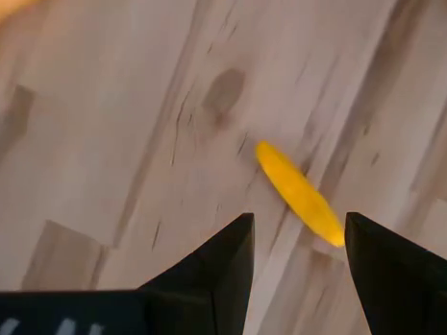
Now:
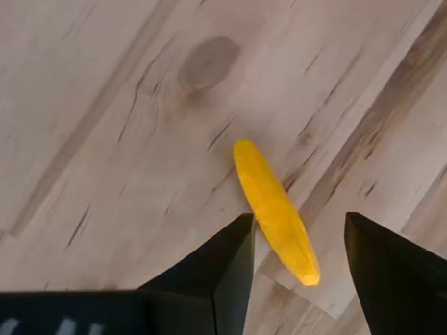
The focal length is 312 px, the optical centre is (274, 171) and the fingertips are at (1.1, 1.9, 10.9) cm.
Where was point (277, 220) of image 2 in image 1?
[302, 199]
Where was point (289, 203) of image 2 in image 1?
[309, 184]
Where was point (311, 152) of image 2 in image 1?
[318, 139]
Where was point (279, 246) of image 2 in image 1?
[309, 219]
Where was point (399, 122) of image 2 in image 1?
[385, 100]
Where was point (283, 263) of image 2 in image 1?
[315, 233]
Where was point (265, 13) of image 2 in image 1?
[259, 44]
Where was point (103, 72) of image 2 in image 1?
[152, 117]
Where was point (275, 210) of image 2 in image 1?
[299, 192]
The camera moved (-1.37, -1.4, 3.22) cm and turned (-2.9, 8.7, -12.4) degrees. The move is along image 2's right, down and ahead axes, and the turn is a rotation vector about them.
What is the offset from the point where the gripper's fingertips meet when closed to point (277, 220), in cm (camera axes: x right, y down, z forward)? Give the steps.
Match in image 1: (302, 199)
Lens distortion: small
Corrected for the turn = (302, 199) rotated by (2.9, -8.7, 12.4) degrees = (250, 183)
Parallax in y = 183 - 220 = -37 px
Pixels from centre = 183 - 171 = 12 px
Depth = (focal length × move down - pixels from centre × move ahead) / parallax = (312 × (-1.4) - 12 × 3.22) / (-37) = (-436.8 - 38.64) / (-37) = -475.44 / (-37) = 12.8 cm
Right of the camera = (x - centre x) × depth / focal length = (277 - 274) × 12.8 / 312 = 0.1 cm
Down from the camera = (y - centre y) × depth / focal length = (220 - 171) × 12.8 / 312 = 2.0 cm
Offset = (right, down, depth) - fingertips = (0.1, 2.0, 12.8) - (1.1, 1.9, 10.9) = (-1.0, 0.1, 1.9) cm
Between the fingers? no
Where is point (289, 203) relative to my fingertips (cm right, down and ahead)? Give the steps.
Match in image 1: (309, 184)
Lens distortion: small
Corrected for the turn = (309, 184) rotated by (2.9, -8.7, 12.4) degrees = (260, 170)
Parallax in y = 170 - 203 = -33 px
Pixels from centre = 170 - 171 = -1 px
Depth = (focal length × move down - pixels from centre × move ahead) / parallax = (312 × (-1.4) - (-1) × 3.22) / (-33) = (-436.8 - (-3.22)) / (-33) = -433.58 / (-33) = 13.1 cm
Right of the camera = (x - centre x) × depth / focal length = (289 - 274) × 13.1 / 312 = 0.6 cm
Down from the camera = (y - centre y) × depth / focal length = (203 - 171) × 13.1 / 312 = 1.3 cm
Offset = (right, down, depth) - fingertips = (0.6, 1.3, 13.1) - (1.1, 1.9, 10.9) = (-0.5, -0.6, 2.2) cm
Between the fingers? no
